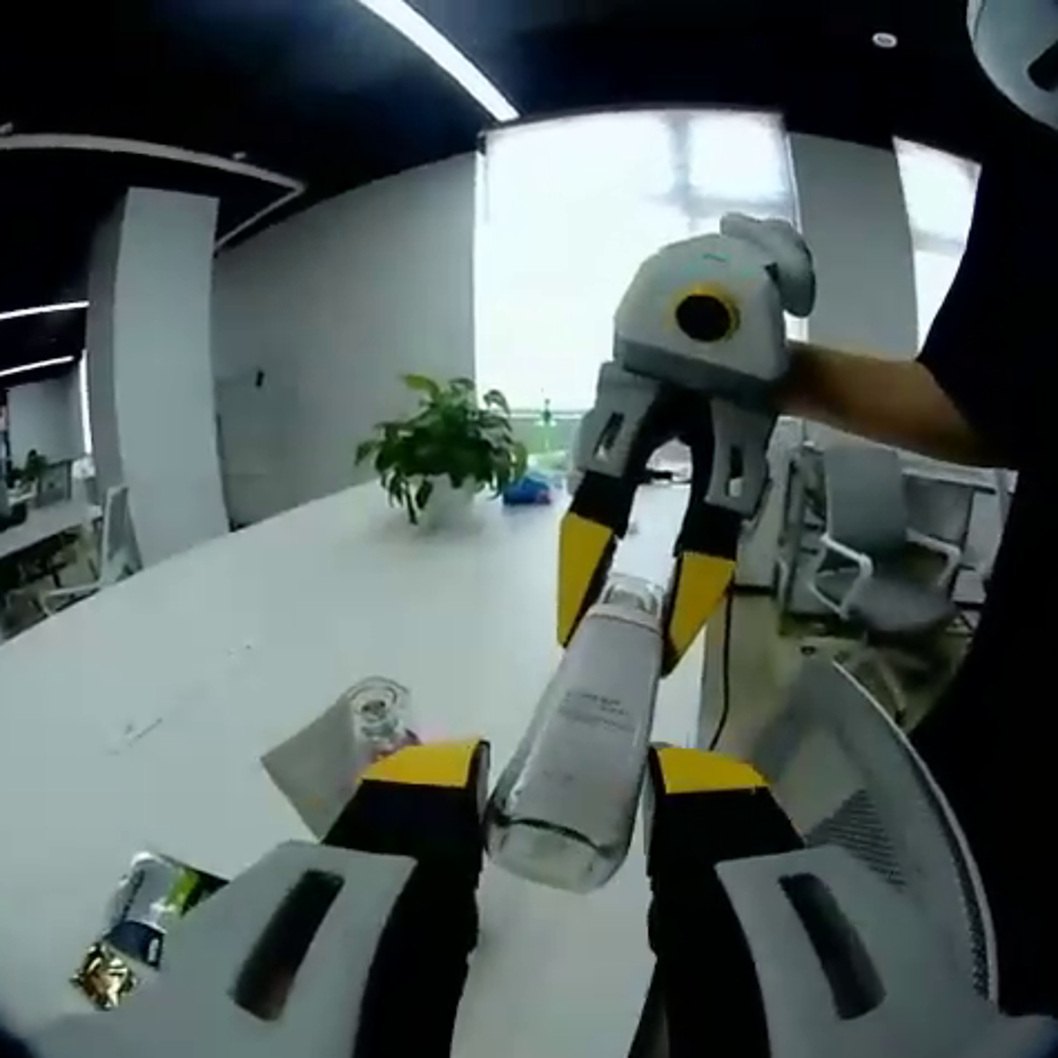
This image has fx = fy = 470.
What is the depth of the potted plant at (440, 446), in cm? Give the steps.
Physical span ≈ 28.7 cm
Endpoints: (389, 498), (479, 409)
Span in pixels = √((479 − 389)² + (498 − 409)²) = 127 px
Distance = focal length × physical span ÷ span in pixels = 470 × 28.7 ÷ 127 = 106.2 cm
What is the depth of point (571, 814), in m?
0.08
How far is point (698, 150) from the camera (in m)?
1.77
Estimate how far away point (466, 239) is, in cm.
227.4
